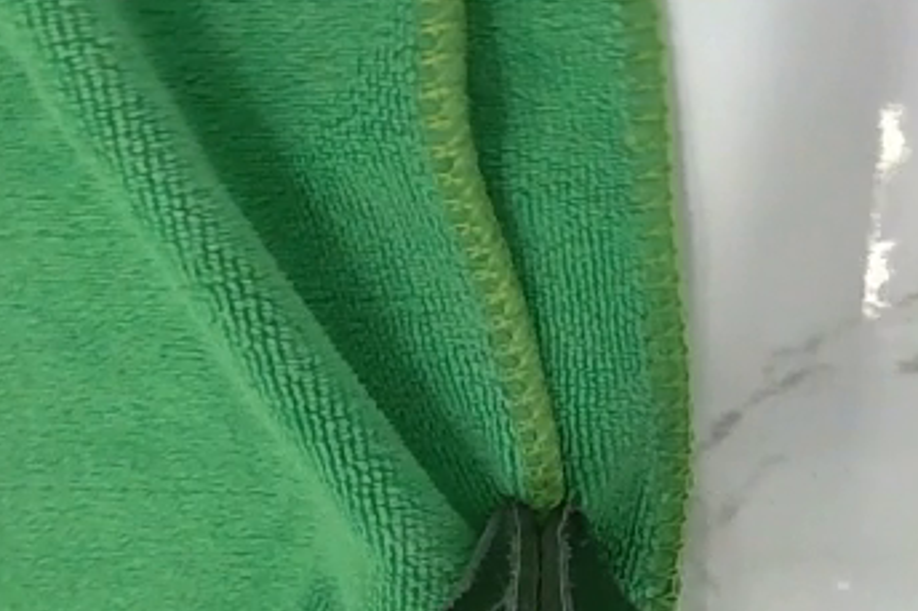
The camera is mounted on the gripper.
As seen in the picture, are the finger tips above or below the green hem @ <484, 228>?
Below
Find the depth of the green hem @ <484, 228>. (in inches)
About 5.3 inches
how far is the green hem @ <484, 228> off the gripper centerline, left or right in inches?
Left by 0.3 inches
